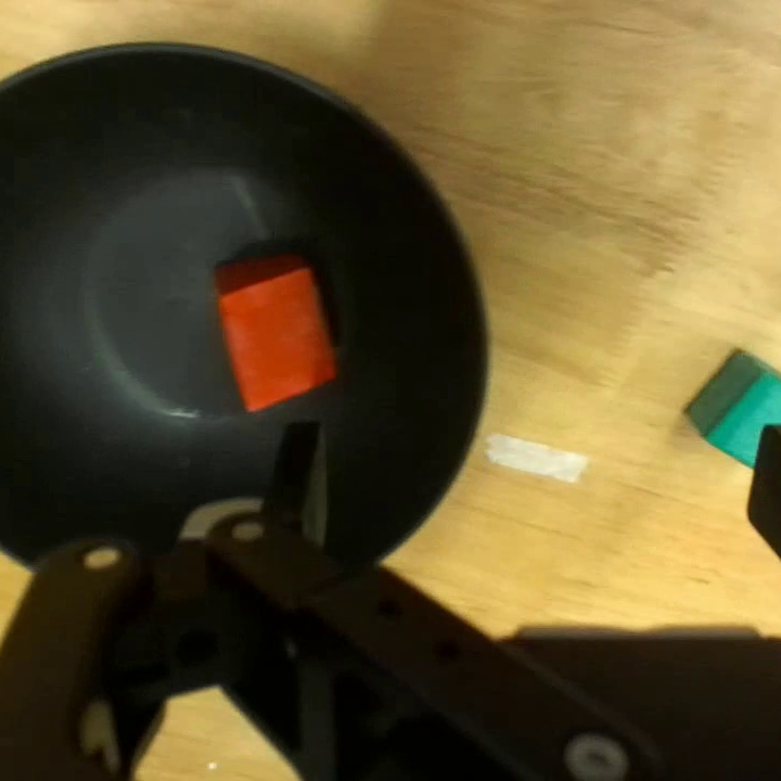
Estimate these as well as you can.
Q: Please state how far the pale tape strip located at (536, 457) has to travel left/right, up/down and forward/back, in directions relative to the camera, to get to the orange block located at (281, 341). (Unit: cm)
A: 9.3 to the left, 4.3 up and 5.0 back
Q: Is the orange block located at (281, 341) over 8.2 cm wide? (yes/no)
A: No
